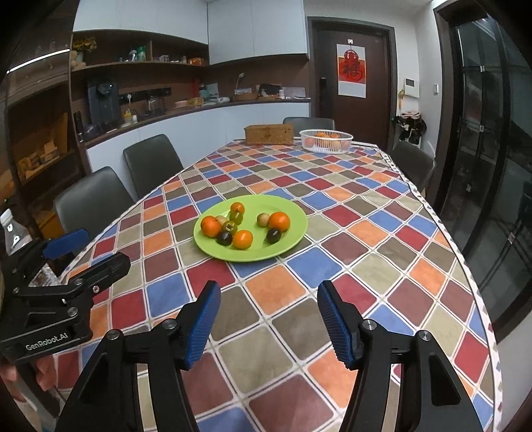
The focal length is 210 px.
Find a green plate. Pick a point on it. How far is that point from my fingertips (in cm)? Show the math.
Where the fingertips would meet: at (270, 285), depth ~ 12.9 cm
Green plate: at (255, 204), depth ~ 46.3 cm
Forward = object depth - fingertip depth = 46.3 - 12.9 = 33.4 cm
Right of the fingertips ~ -3.1 cm
Down from the fingertips ~ -9.2 cm
Total distance = sqrt(forward**2 + right**2 + down**2) = sqrt(33.4**2 + (-3.1)**2 + (-9.2)**2) = 34.8 cm
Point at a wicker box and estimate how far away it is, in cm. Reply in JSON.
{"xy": [257, 134], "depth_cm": 98.3}
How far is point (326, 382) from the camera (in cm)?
16.9
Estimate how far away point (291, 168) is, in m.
0.69
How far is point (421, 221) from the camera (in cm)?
39.8
